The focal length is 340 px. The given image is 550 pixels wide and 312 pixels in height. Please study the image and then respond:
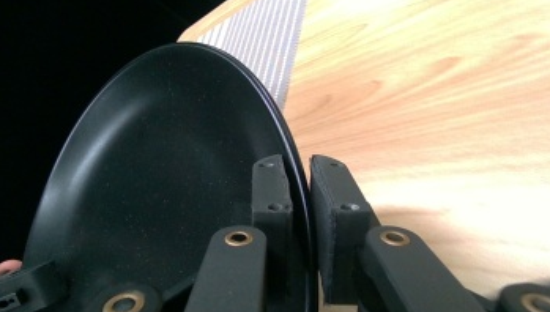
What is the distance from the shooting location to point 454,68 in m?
0.206

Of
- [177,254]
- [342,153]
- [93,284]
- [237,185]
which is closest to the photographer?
[237,185]

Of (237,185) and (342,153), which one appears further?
(342,153)

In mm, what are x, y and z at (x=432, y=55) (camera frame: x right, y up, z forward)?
(100, 64, 220)

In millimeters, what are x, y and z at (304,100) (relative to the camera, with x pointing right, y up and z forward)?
(25, 47, 290)

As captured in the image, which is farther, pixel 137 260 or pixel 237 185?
pixel 137 260

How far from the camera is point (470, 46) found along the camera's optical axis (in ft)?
0.671

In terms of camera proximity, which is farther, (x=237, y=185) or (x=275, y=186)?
(x=237, y=185)

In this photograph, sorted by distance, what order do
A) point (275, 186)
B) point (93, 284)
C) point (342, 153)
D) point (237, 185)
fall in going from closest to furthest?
point (275, 186) < point (237, 185) < point (93, 284) < point (342, 153)

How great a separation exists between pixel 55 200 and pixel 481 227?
249mm

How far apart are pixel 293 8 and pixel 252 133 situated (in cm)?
29.1

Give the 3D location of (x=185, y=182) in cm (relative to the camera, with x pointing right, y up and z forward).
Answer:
(-4.3, -1.3, 16.4)

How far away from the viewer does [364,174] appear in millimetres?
218

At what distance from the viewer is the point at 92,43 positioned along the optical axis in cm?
87.2

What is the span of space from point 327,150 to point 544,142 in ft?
0.411

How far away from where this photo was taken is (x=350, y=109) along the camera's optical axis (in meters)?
0.250

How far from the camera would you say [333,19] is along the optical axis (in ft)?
1.024

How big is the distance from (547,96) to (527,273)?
8.4cm

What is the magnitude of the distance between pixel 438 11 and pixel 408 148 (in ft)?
0.333

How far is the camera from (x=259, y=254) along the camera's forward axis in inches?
2.45

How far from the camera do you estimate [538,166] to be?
15.5 cm

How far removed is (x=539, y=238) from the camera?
14.4cm

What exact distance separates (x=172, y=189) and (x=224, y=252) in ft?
0.378
